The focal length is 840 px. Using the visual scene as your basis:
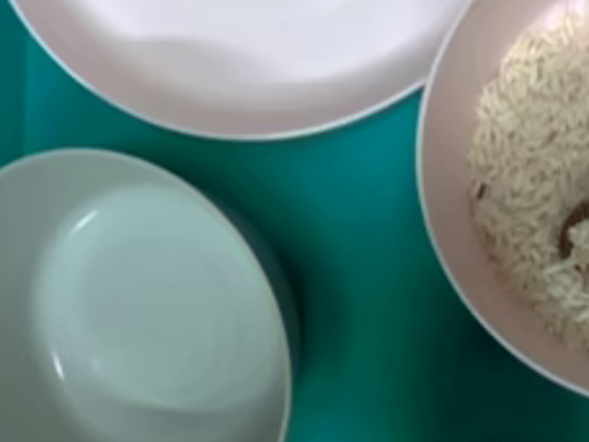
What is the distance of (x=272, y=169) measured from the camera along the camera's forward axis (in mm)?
265

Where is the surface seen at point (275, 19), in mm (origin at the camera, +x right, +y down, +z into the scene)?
(-6, -62, 256)

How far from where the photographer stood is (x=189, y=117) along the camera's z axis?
25.2cm

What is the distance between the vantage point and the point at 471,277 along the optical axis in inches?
8.15

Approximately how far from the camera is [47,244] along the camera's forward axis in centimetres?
27.9

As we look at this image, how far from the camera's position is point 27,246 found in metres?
0.274

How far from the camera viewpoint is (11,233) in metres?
0.265

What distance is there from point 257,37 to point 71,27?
6.0 centimetres

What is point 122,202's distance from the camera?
10.71 inches

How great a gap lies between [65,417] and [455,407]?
130 mm

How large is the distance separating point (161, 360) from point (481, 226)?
0.119 metres

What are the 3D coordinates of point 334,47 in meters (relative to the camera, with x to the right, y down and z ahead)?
(0.012, -0.052, 0.251)

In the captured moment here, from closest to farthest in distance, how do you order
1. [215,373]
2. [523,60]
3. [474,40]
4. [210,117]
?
[474,40]
[523,60]
[210,117]
[215,373]

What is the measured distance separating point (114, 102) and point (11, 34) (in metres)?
0.059

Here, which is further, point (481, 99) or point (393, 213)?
point (393, 213)

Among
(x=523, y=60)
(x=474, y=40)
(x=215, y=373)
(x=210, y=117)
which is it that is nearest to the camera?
(x=474, y=40)

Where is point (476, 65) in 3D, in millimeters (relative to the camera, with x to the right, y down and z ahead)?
(47, -40, 215)

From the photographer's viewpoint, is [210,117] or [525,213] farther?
[210,117]

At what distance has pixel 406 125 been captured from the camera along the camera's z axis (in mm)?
250

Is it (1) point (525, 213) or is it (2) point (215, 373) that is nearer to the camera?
(1) point (525, 213)

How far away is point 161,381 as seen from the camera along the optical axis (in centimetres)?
28.1

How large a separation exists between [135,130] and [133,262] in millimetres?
43

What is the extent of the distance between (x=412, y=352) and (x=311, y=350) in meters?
0.032
